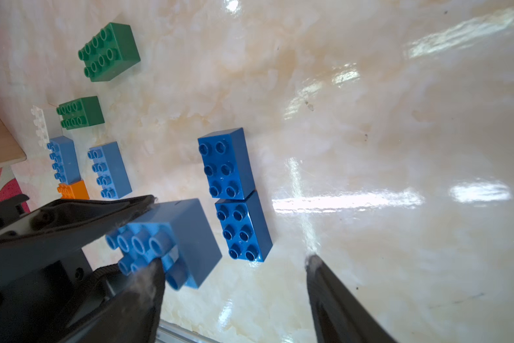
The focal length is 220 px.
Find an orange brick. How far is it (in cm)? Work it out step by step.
Position in the image: (73, 191)
Endpoints: (57, 189), (86, 189)
Size in the image = 86 − 57 = 29 px
Actual size ≈ 4.7 cm
Depth = focal length × actual size / size in the image = 220 × 4.7 / 29 = 35.7 cm
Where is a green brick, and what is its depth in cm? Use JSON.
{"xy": [108, 54], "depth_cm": 20.0}
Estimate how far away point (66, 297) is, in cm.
12.3
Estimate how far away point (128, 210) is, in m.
0.117
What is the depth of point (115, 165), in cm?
26.8
